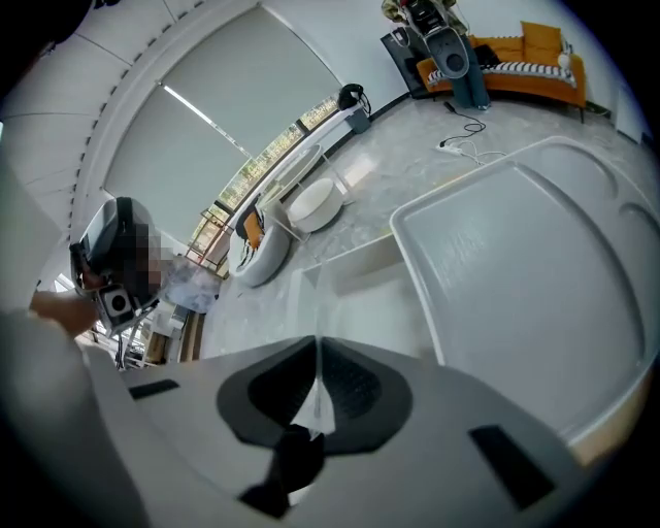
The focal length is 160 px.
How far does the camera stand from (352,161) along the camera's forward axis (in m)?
1.570

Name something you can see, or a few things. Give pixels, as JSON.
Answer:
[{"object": "lid", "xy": [526, 269]}]

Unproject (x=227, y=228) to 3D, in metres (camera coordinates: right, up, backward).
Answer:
(-1.472, 0.540, -2.147)

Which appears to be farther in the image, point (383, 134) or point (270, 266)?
point (383, 134)

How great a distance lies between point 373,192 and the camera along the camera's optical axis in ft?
3.520

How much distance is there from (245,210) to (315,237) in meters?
1.031

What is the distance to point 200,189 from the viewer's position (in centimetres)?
184.4

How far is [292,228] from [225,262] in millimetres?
1357

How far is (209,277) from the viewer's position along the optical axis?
213.9 centimetres

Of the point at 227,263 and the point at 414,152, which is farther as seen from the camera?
the point at 227,263

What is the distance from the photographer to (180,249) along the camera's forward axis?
2.168m

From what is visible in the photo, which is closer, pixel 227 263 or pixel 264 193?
pixel 264 193

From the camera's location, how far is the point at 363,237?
0.928 m

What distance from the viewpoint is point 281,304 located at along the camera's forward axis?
1111mm

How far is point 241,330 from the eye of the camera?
127.6 centimetres

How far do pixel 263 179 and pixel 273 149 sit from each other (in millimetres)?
510

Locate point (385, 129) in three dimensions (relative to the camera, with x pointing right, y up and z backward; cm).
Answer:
(79.1, 170.3, -152.8)

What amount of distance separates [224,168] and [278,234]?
1670 millimetres
